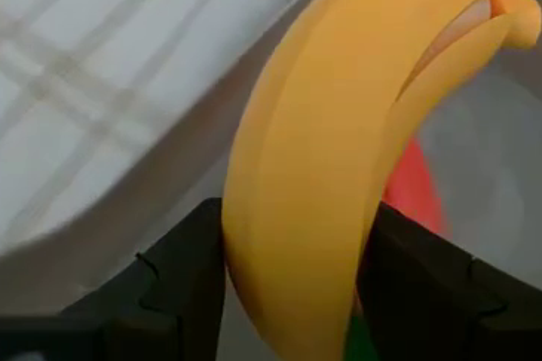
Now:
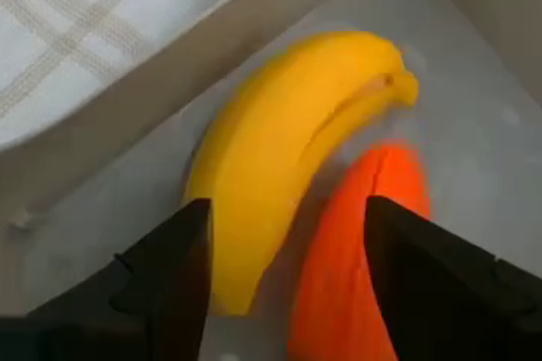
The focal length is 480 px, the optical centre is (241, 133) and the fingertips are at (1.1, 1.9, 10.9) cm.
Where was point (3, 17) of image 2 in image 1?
[44, 112]
